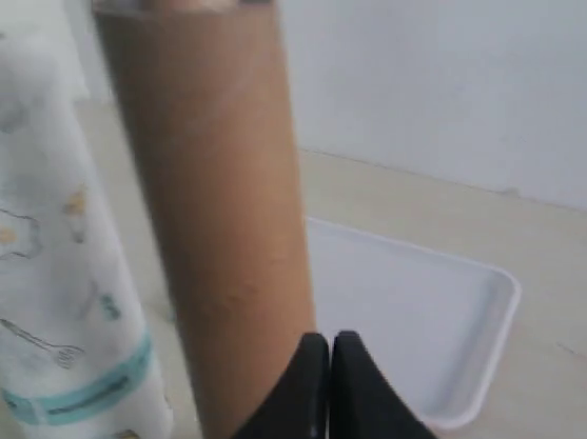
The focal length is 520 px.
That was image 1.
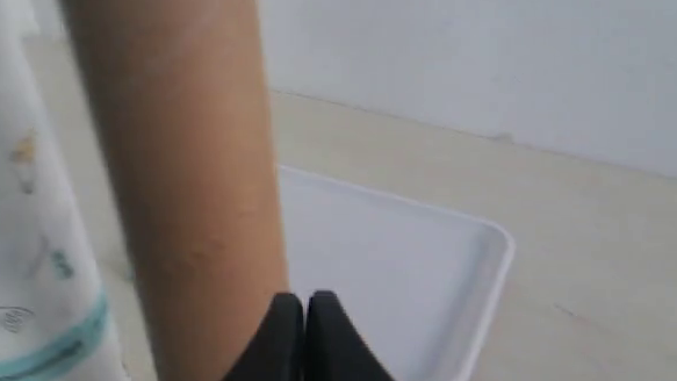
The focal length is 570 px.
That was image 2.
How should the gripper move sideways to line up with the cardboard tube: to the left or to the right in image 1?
left
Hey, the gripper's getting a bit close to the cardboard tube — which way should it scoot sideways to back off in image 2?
right
